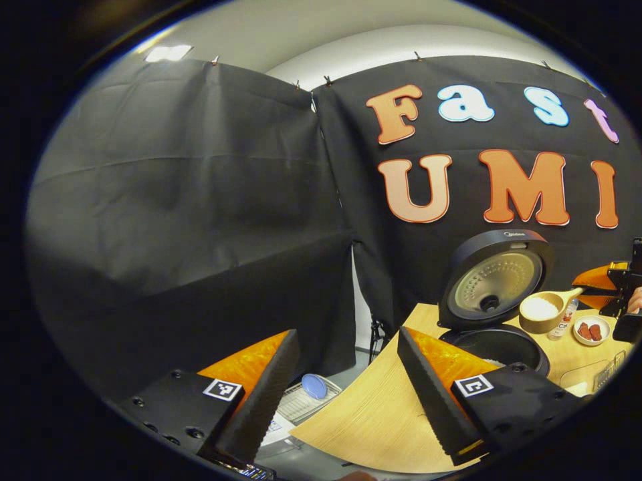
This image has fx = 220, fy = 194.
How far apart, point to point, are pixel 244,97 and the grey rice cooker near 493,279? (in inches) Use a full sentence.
Measured in 3D, the distance from pixel 244,97 to the grey rice cooker near 493,279 is 43.1 inches.
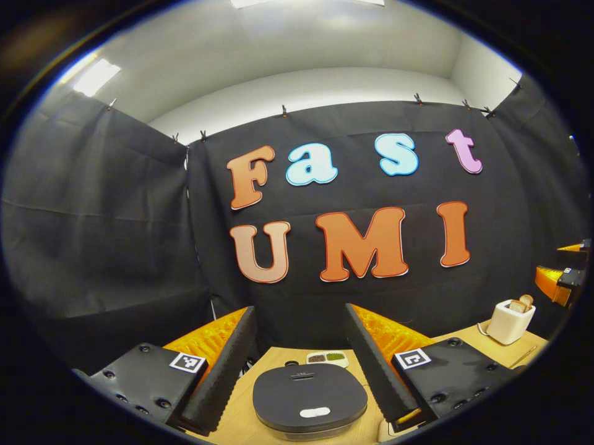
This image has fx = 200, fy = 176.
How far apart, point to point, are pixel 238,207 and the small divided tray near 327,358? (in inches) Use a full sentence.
Measured in 3D, the distance from pixel 238,207 to the small divided tray near 327,358 is 35.4 inches.
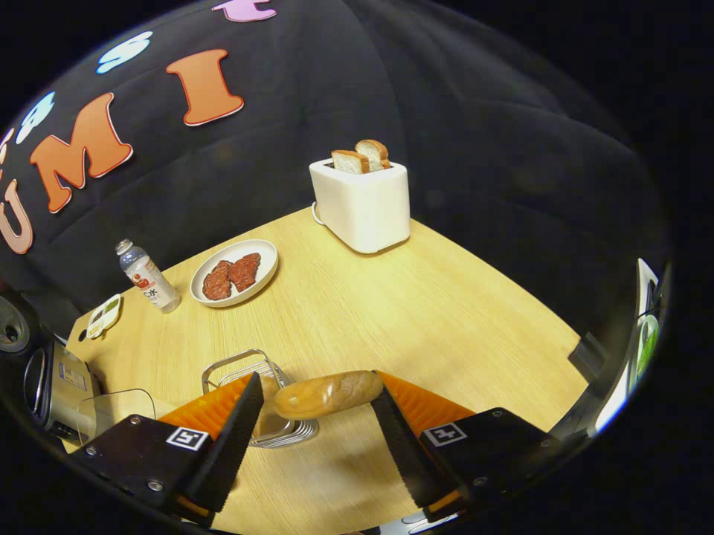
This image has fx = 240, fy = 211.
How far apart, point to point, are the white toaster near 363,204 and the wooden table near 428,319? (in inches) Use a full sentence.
Measured in 3D, the distance from the white toaster near 363,204 to the wooden table near 428,319 is 8.2 inches.
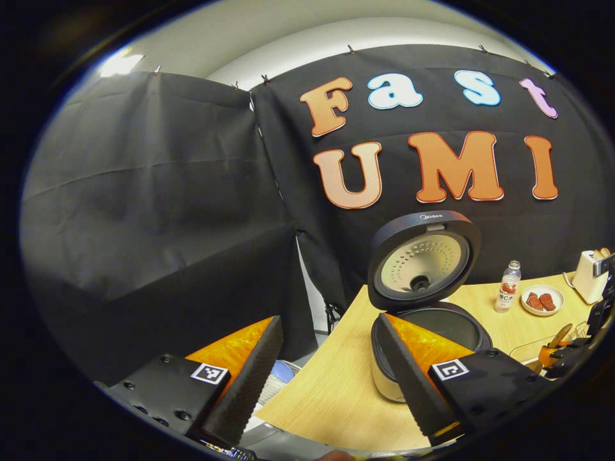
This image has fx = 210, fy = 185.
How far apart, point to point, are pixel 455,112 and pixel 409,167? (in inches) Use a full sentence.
Measured in 3D, the distance from pixel 455,112 to pixel 409,167 is 13.5 inches.
